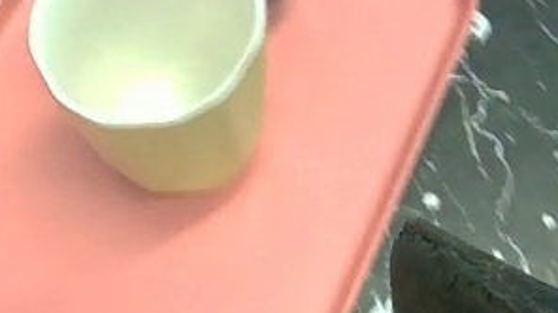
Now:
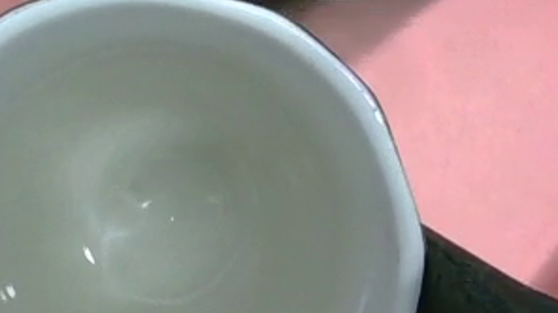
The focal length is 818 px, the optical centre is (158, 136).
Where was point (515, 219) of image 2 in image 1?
[391, 84]
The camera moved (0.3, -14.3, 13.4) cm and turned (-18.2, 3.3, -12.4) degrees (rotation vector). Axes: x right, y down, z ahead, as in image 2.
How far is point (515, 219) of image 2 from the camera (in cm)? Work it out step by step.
In image 1: (391, 84)
Lens distortion: small
Corrected for the turn = (391, 84) rotated by (18.2, -3.3, 12.4) degrees = (389, -136)
Parallax in y = -136 - 219 = -355 px
Pixels from centre = -136 - 136 = -272 px
Depth = (focal length × move down - pixels from centre × move ahead) / parallax = (818 × (-14.3) - (-272) × 13.4) / (-355) = (-11697.4 - (-3644.8)) / (-355) = -8052.6 / (-355) = 22.7 cm
